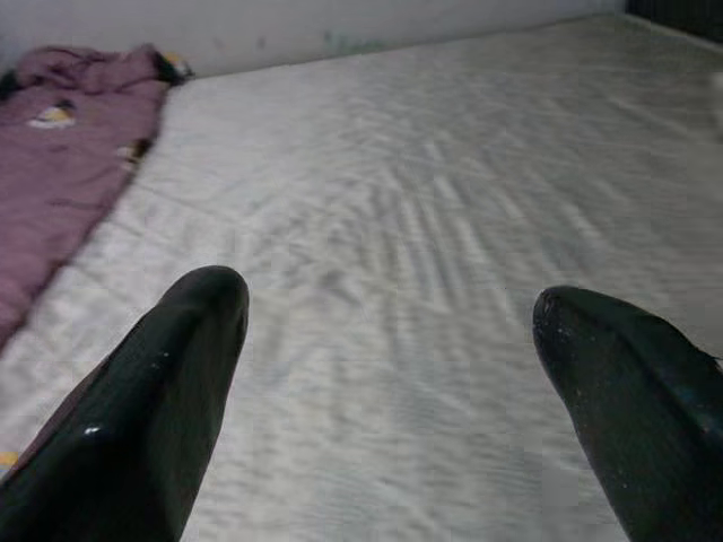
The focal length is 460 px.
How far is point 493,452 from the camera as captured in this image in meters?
0.374

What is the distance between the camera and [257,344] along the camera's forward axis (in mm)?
496

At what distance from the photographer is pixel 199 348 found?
0.246 feet

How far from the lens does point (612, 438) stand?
2.96 inches

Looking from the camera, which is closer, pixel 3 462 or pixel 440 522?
pixel 440 522

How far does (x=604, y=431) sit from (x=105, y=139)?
106.7 cm

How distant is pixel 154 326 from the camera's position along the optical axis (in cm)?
7.3

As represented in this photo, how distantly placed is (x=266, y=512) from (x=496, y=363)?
24.3 centimetres

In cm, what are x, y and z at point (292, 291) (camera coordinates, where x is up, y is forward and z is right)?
(-2.7, 55.5, -8.9)

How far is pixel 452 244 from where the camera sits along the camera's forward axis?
0.588m

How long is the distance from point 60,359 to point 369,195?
1.489 feet

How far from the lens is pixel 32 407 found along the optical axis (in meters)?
0.471

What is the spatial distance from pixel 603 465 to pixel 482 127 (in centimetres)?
83.5

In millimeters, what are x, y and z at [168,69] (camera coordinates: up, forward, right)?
(532, 1210, -522)

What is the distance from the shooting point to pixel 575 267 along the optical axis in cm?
53.0

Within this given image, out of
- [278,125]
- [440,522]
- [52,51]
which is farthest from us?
[52,51]

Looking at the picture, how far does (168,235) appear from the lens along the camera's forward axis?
688mm

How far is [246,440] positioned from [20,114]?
42.71 inches

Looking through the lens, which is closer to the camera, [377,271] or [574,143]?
[377,271]

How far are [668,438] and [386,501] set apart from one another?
0.334m

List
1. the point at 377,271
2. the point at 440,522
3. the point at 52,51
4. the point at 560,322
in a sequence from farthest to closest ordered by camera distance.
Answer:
the point at 52,51 > the point at 377,271 > the point at 440,522 > the point at 560,322

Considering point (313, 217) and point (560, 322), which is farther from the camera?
point (313, 217)

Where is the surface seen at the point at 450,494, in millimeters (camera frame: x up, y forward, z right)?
(-175, 353, 66)
